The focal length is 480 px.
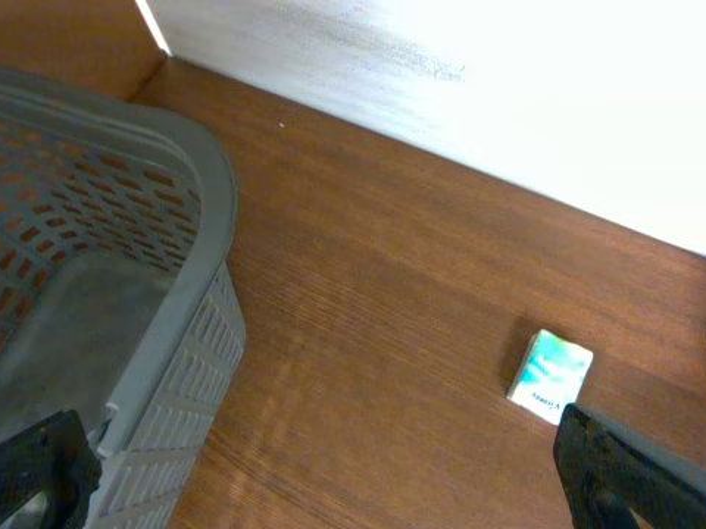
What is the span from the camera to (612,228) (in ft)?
1.815

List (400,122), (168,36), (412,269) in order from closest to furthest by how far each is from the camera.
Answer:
(412,269), (400,122), (168,36)

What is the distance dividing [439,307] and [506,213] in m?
0.142

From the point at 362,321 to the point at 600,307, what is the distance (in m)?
0.252

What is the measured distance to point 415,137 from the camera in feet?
1.940

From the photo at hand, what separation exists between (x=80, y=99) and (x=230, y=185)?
122 millimetres

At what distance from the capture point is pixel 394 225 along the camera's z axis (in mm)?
560

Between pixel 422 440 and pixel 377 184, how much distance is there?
294mm

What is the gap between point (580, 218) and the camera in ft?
1.834

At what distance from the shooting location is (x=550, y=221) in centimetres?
55.8

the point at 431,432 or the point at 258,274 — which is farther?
the point at 258,274

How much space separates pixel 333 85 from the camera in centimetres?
57.9

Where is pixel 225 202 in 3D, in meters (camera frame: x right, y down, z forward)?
(-0.065, -0.032, 0.239)

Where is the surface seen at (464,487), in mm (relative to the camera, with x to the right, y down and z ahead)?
(104, 209, 453)

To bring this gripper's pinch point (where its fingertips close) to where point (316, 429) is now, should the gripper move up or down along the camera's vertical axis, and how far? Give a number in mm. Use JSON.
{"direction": "down", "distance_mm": 131}

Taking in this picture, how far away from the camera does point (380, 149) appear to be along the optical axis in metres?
0.602

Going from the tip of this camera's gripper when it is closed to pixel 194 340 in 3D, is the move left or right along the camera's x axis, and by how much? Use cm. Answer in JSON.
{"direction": "left", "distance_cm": 9.5}

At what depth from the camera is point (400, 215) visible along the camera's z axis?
56.5 cm

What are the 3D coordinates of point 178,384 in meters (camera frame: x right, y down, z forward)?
(-0.113, 0.078, 0.303)

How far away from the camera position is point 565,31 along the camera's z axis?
390 millimetres

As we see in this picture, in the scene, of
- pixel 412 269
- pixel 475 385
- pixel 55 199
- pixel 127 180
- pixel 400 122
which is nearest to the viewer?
pixel 127 180

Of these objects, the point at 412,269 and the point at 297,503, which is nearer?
the point at 297,503

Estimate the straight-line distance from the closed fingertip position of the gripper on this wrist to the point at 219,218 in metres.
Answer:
0.163

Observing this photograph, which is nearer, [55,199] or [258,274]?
[55,199]

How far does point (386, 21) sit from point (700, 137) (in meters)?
0.294

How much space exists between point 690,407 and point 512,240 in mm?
234

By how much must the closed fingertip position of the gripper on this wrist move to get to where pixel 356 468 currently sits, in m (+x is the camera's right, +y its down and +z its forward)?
(0.009, 0.162, 0.365)
